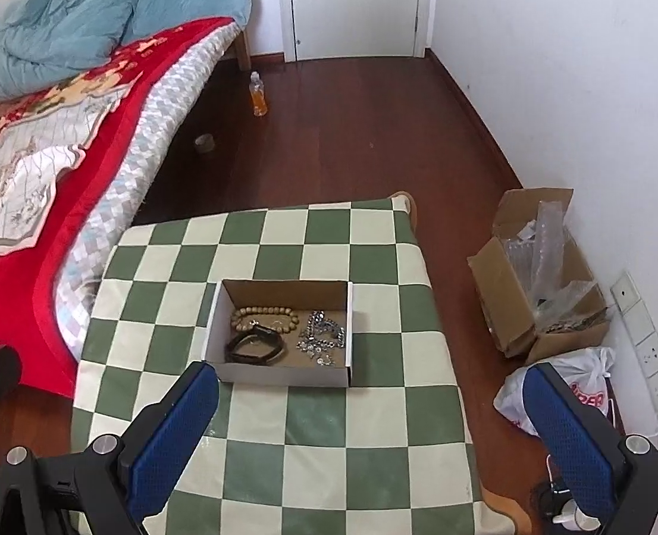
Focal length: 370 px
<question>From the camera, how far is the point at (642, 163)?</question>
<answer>58.5 cm.</answer>
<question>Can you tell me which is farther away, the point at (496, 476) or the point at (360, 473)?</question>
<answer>The point at (496, 476).</answer>
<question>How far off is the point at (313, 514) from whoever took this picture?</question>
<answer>36.8 cm.</answer>
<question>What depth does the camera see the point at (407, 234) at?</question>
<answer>62.0 cm.</answer>
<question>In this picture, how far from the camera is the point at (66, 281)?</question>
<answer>57.4 cm.</answer>
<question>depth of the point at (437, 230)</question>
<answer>122.0 cm.</answer>
